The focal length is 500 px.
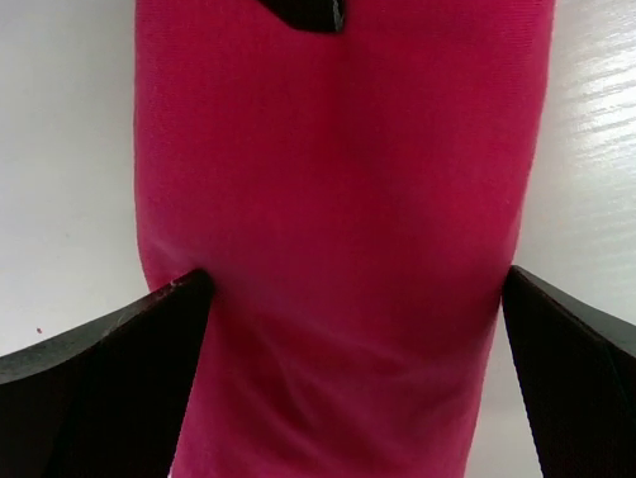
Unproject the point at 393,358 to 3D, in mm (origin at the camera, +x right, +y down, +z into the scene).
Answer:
(19, 30, 126)

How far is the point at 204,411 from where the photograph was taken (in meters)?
0.147

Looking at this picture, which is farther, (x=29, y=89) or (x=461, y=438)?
(x=29, y=89)

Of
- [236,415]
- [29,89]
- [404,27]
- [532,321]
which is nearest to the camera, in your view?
[404,27]

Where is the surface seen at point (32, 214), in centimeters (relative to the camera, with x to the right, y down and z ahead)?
(-11.4, -1.0, 20.6)

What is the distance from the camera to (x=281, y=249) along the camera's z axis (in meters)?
0.119

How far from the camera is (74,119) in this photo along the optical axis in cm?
17.9

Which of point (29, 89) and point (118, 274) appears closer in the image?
point (29, 89)

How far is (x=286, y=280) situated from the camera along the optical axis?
0.400ft

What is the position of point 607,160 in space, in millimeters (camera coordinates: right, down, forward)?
(85, -23, 138)

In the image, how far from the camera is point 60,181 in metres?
0.194

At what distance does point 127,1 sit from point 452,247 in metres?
0.124

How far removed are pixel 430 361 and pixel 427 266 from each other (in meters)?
0.027

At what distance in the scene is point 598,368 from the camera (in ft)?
0.281

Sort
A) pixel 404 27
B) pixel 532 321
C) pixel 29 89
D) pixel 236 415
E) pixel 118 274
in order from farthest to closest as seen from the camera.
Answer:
pixel 118 274 > pixel 29 89 > pixel 236 415 > pixel 532 321 > pixel 404 27

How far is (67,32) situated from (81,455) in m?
0.137

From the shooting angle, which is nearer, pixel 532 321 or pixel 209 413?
pixel 532 321

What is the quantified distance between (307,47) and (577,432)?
9.5cm

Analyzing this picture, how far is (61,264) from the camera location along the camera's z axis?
21.4 cm

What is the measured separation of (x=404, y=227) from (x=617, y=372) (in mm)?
52

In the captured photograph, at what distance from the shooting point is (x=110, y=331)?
99 mm

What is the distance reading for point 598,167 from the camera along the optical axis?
13.9 cm

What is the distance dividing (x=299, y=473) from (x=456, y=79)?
0.113 m
